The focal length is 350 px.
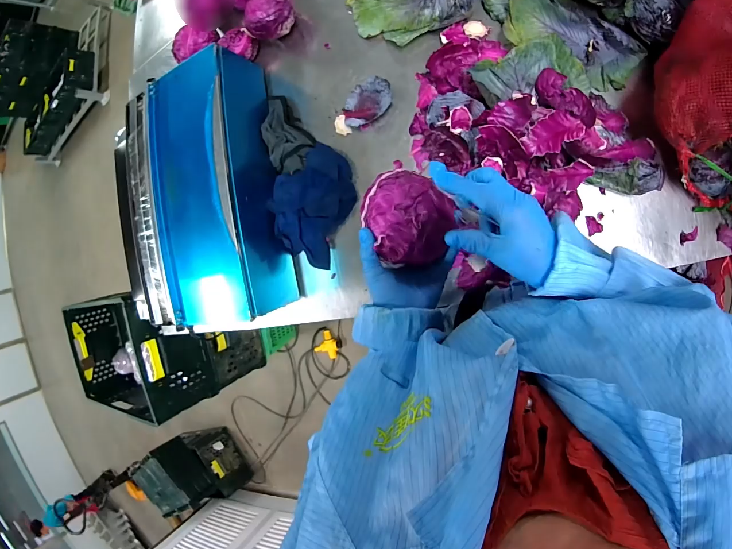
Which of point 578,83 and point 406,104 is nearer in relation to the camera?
point 578,83

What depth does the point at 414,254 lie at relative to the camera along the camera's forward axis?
38.8cm

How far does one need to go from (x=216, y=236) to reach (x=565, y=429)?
1.693 feet

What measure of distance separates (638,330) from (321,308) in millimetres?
532

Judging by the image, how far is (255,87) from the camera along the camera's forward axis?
1.942 feet

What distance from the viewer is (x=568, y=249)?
28.3 centimetres

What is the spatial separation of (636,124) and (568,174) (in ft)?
0.560

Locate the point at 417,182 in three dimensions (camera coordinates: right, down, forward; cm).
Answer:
(5.5, -9.9, 37.0)

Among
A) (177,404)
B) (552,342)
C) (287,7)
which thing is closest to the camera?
(552,342)

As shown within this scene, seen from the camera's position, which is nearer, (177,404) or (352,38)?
(352,38)

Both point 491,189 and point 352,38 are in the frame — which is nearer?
point 491,189

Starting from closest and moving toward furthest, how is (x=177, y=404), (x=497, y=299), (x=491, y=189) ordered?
(x=491, y=189) → (x=497, y=299) → (x=177, y=404)

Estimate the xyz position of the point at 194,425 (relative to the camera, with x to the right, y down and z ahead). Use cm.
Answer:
(-106.3, 94.6, 187.5)

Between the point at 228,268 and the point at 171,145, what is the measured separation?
0.254 m

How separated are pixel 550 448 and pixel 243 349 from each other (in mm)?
1171

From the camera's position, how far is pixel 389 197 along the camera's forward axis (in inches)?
14.83

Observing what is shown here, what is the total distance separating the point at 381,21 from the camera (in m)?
0.523

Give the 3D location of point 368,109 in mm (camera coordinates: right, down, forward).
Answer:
(6, -288, 569)

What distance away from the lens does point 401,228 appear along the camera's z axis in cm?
36.8

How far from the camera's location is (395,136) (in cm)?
57.2

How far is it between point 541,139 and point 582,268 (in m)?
0.244

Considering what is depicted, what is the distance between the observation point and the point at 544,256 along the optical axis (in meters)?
0.294

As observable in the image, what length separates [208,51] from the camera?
1.547 feet
